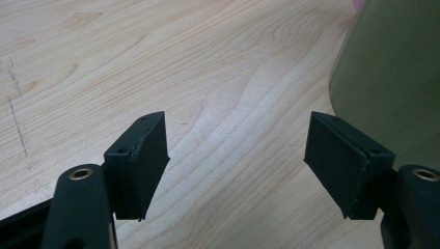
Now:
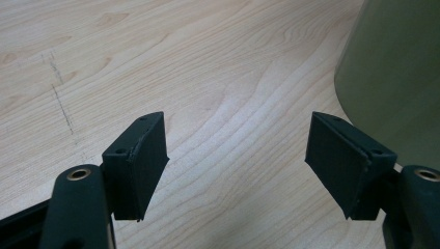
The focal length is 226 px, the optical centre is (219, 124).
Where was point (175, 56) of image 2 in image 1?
[151, 61]
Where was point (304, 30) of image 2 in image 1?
[296, 29]
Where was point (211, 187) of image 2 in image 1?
[182, 220]
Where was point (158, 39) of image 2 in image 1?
[132, 42]
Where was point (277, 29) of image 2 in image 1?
[266, 28]
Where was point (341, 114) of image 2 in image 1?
hidden
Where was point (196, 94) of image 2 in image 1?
[171, 106]
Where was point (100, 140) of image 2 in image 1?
[57, 163]
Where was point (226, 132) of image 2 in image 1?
[204, 151]
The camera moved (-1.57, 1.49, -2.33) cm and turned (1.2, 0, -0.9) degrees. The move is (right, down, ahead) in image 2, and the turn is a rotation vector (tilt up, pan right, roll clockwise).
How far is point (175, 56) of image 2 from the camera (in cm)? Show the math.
In image 1: (151, 61)
Lens distortion: small
With the camera's turn undone = (151, 61) rotated by (-1.2, 0, 0.9) degrees = (152, 65)
Disparity in x = 152 - 175 = -23 px
Pixels from centre = 152 - 219 = -67 px
Depth = (focal length * move right - pixels from centre * move ahead) / disparity = (226 * (-1.57) - (-67) * (-2.33)) / (-23) = (-354.82 - 156.11) / (-23) = -510.93 / (-23) = 22.2 cm
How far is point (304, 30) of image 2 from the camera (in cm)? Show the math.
In image 1: (296, 29)
Lens distortion: small
With the camera's turn undone = (296, 29) rotated by (-1.2, 0, 0.9) degrees = (297, 36)
Disparity in x = 297 - 304 = -7 px, too small to triangulate
Depth: about 24.1 cm
